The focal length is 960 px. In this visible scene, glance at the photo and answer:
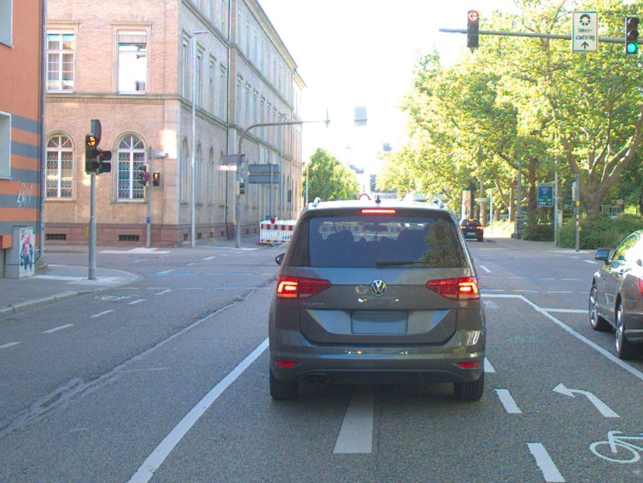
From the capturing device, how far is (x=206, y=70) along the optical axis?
4616 centimetres

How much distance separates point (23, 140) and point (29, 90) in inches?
44.9

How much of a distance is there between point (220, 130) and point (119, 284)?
2923cm

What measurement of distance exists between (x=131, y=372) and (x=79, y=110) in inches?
1282

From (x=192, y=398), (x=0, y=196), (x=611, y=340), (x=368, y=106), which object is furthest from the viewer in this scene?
(x=368, y=106)

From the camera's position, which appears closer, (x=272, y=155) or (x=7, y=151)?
(x=7, y=151)

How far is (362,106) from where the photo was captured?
1701 inches

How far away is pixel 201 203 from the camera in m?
45.4

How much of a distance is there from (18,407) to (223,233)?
43635 millimetres

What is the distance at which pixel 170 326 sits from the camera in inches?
531

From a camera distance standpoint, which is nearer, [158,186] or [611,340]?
[611,340]

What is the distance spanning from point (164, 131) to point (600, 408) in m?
34.3

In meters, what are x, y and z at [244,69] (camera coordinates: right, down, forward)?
(-4.48, -9.56, 56.19)

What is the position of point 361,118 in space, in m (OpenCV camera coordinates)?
(1.83, -5.27, 43.16)

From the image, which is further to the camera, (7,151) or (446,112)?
(446,112)

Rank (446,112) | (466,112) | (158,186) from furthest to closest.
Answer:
(466,112)
(446,112)
(158,186)

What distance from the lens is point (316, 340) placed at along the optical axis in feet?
23.8

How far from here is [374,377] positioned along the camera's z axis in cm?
731

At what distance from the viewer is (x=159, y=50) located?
40.1 m

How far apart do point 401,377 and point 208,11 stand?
4106cm

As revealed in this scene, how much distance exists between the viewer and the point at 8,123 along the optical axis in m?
21.5

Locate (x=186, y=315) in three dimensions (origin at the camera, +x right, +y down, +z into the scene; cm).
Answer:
(-207, 107, 1496)

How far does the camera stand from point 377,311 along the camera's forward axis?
727 centimetres
